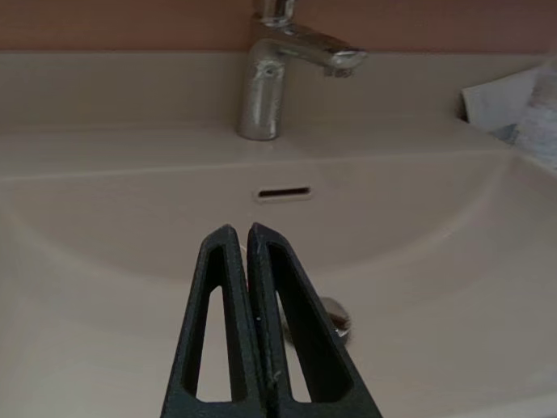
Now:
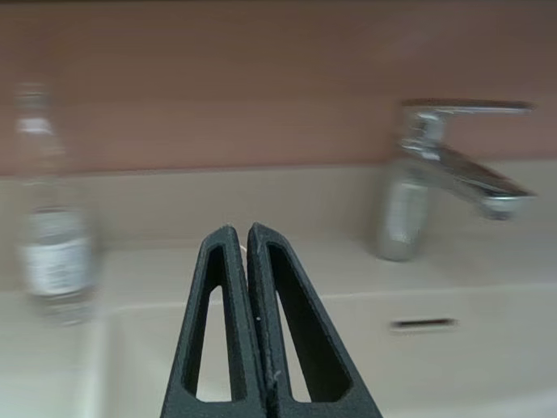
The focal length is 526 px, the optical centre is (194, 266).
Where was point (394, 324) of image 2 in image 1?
[259, 194]
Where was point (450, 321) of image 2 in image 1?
[308, 190]
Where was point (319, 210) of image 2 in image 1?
[188, 97]
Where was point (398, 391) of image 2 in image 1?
hidden
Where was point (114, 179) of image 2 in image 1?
out of view
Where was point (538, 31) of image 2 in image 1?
out of view
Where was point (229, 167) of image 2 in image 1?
[97, 50]
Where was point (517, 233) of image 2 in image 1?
[365, 121]
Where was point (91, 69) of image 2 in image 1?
out of view
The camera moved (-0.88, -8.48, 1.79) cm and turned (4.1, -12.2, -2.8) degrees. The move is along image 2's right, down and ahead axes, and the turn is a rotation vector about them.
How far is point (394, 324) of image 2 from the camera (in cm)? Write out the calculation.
In image 1: (259, 194)
Lens distortion: small
With the camera's turn undone = (259, 194) rotated by (-4.1, 12.2, 2.8) degrees = (379, 236)
Shift in y = 236 − 324 = -88 px
Pixels from centre = 236 − 266 = -30 px
Depth = (focal length × move down − pixels from centre × move ahead) / shift = (526 × (-8.48) − (-30) × 1.79) / (-88) = (-4460.48 − (-53.7)) / (-88) = -4406.78 / (-88) = 50.1 cm
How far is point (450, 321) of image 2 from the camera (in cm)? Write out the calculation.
In image 1: (308, 190)
Lens distortion: small
With the camera's turn undone = (308, 190) rotated by (-4.1, 12.2, 2.8) degrees = (434, 233)
Shift in y = 233 − 321 = -88 px
Pixels from centre = 233 − 266 = -33 px
Depth = (focal length × move down − pixels from centre × move ahead) / shift = (526 × (-8.48) − (-33) × 1.79) / (-88) = (-4460.48 − (-59.07)) / (-88) = -4401.41 / (-88) = 50.0 cm
